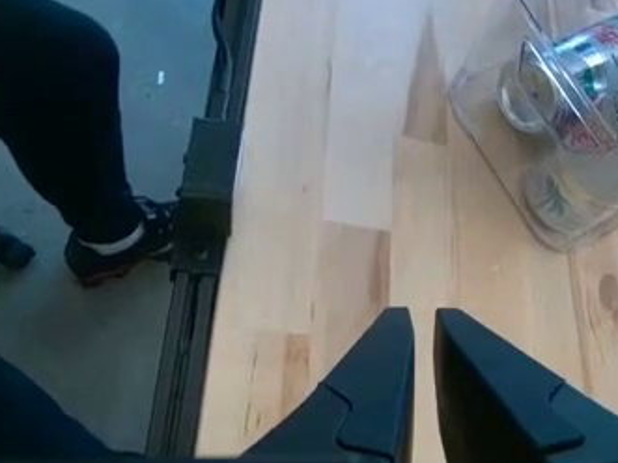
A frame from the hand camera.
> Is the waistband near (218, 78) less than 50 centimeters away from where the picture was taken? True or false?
I'd need a view that shows the waistband, and this one doesn't.
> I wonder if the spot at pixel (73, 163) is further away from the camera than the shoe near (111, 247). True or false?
False.
